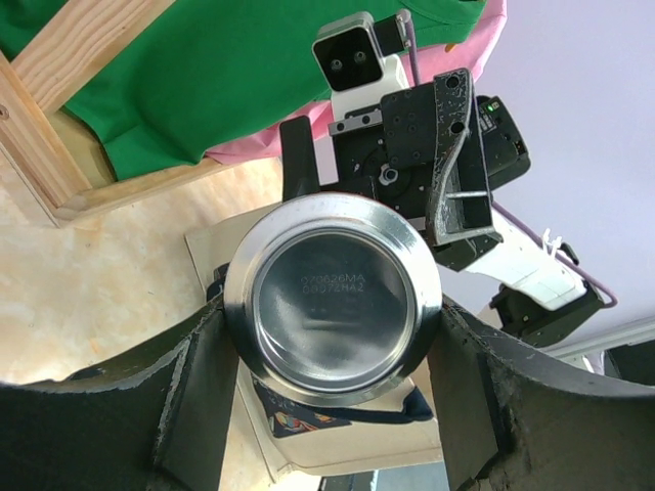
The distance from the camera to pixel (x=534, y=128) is 803 mm.
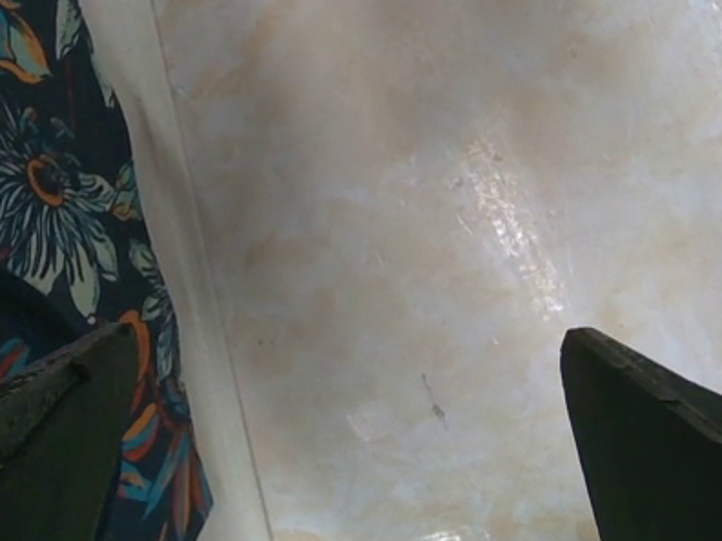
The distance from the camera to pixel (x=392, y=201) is 266 mm.
